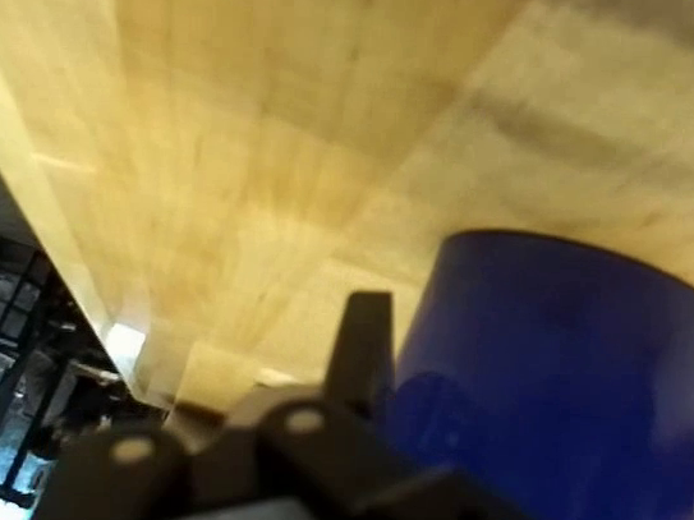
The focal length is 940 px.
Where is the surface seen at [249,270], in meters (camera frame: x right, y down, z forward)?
(-0.029, 0.003, 0.299)

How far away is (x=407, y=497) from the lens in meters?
0.09

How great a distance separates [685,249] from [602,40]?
0.07 meters

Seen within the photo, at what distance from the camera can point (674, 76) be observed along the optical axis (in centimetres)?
10.9

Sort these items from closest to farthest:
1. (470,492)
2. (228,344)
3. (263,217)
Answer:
(470,492) → (263,217) → (228,344)

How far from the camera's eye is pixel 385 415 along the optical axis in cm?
13.9

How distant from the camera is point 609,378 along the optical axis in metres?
0.17

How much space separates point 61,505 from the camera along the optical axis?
0.10m

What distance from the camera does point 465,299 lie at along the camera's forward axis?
183 millimetres

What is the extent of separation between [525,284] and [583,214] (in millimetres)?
21

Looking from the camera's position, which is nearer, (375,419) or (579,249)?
(375,419)

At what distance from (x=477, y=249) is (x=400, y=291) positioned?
0.257ft

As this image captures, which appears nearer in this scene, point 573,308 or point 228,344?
point 573,308

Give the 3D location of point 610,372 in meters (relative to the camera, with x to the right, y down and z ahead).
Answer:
(0.048, 0.021, 0.168)

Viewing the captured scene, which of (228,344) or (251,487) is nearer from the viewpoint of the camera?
(251,487)

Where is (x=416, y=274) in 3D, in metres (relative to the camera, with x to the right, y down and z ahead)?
(0.018, 0.004, 0.240)

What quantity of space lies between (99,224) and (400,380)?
15.4cm

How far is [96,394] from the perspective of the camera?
196.74 inches

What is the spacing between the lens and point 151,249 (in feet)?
1.04

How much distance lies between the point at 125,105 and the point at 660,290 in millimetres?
110

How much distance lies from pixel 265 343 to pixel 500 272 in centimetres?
27.0

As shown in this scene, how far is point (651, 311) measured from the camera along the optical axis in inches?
6.77

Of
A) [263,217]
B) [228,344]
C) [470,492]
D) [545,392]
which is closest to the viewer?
[470,492]
